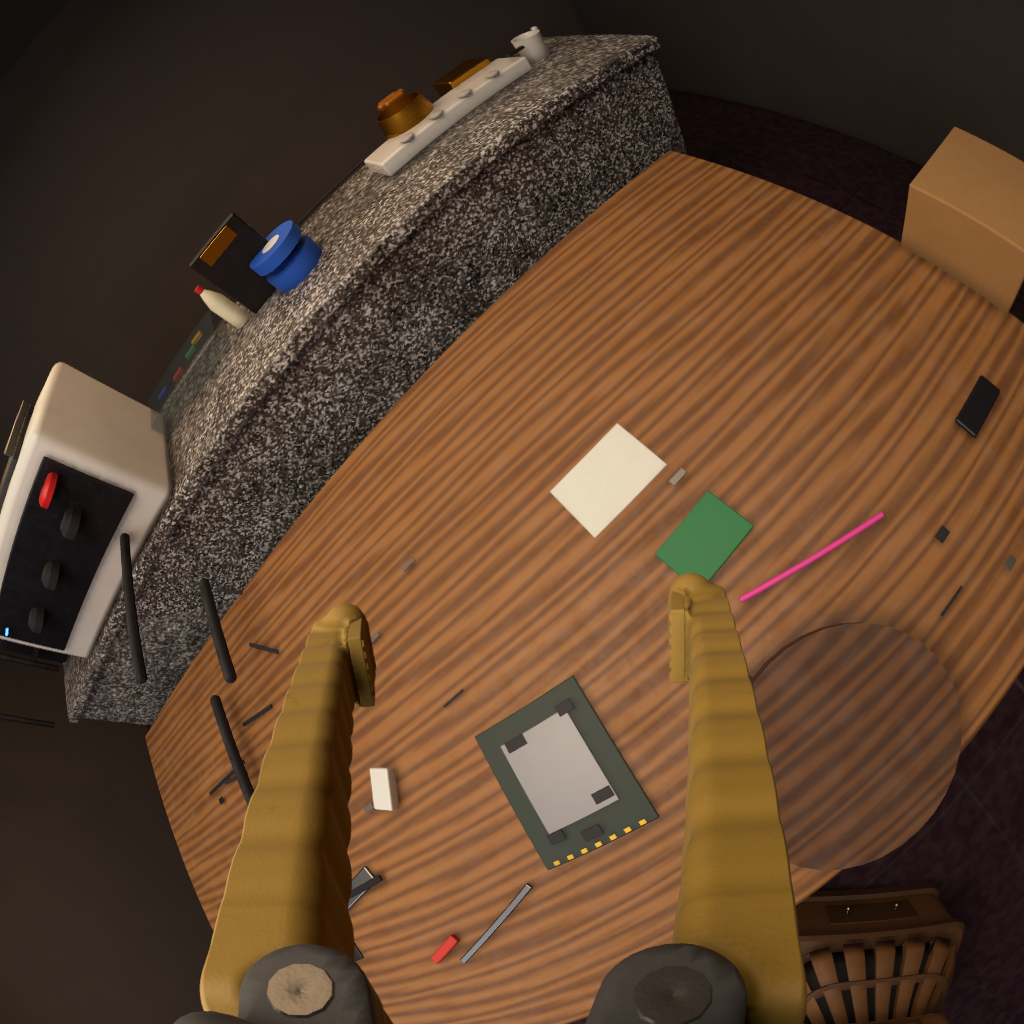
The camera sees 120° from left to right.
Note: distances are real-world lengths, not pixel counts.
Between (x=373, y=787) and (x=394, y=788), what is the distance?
0.045 meters

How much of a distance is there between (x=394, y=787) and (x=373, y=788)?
0.149ft

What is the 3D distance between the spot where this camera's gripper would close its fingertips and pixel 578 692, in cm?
59.4

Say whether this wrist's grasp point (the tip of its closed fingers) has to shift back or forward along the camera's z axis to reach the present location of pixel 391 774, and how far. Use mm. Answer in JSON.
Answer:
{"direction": "forward", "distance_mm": 625}

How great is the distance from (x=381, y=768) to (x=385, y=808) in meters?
0.084

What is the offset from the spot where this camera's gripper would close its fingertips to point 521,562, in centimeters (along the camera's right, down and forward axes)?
(1.4, 3.5, 66.2)

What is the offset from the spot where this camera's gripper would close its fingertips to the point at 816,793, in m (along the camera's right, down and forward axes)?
(0.412, 0.327, 0.272)

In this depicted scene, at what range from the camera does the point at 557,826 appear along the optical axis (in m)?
0.692

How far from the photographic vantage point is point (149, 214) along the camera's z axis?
5.763 ft

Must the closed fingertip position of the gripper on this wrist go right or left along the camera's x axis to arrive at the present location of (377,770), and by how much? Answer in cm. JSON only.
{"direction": "left", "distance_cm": 27.1}

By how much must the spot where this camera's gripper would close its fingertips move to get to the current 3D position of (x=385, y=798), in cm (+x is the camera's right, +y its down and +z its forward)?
(-25.2, 50.7, 60.0)

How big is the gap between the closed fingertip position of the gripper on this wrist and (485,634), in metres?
0.673

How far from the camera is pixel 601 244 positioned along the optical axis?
1.052m

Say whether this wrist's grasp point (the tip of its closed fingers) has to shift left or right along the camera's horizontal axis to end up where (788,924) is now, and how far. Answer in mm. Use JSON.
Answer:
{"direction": "right", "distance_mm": 35}

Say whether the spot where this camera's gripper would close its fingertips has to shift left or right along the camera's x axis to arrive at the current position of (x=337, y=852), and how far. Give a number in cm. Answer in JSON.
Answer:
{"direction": "left", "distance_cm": 4.0}

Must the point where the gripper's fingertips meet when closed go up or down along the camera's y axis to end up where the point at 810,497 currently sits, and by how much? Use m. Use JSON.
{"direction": "up", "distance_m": 0.080}

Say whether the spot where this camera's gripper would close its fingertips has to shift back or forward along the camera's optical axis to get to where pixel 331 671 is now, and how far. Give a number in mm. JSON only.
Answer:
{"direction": "back", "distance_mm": 69}

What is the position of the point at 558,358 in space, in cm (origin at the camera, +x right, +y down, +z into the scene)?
(9.8, -32.5, 99.7)

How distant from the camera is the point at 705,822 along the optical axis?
0.071 meters

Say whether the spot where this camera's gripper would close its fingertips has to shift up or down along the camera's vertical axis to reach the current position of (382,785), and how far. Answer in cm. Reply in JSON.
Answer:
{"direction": "down", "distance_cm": 48.4}
